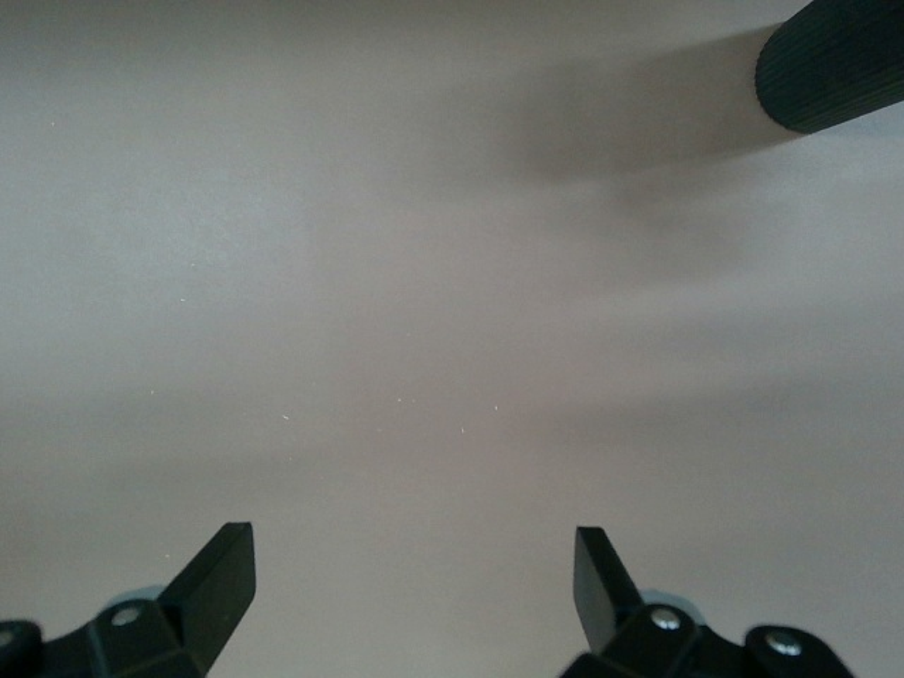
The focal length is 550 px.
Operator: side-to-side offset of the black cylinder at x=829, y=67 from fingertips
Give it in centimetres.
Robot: Looks like 26.7 centimetres right.
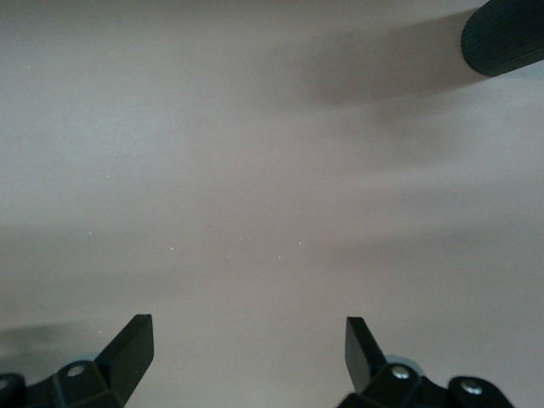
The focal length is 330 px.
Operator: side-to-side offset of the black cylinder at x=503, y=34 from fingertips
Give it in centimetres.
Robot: Looks like 27.0 centimetres right.
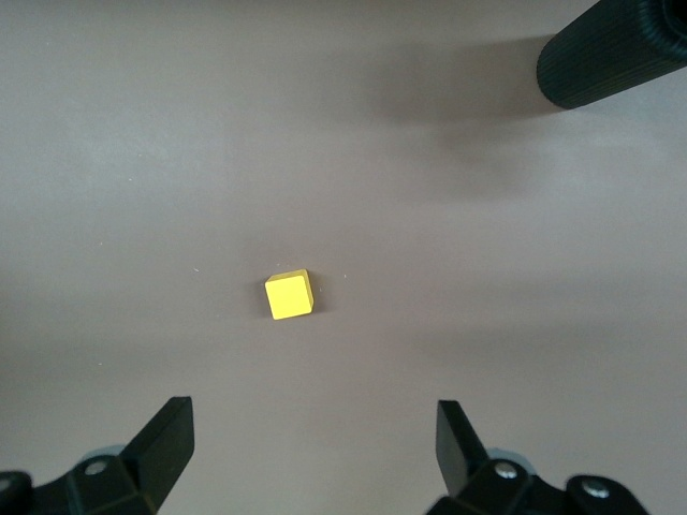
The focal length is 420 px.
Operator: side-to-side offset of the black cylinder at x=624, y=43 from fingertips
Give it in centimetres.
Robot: Looks like 25.8 centimetres right.
